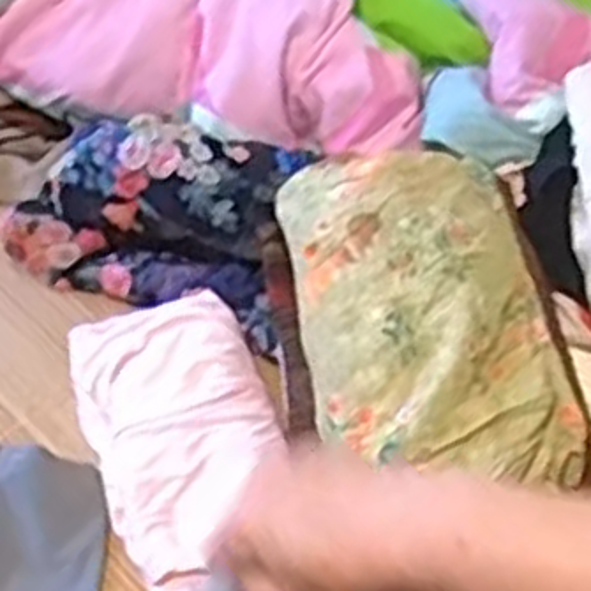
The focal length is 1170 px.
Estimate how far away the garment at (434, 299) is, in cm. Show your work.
Edge pixels: (434, 150), (434, 466)
Real span ≈ 21.5 cm
Span in the image = 466 − 150 = 316 px
Depth = focal length × real span ÷ span in the image = 1170 × 21.5 ÷ 316 = 79.6 cm
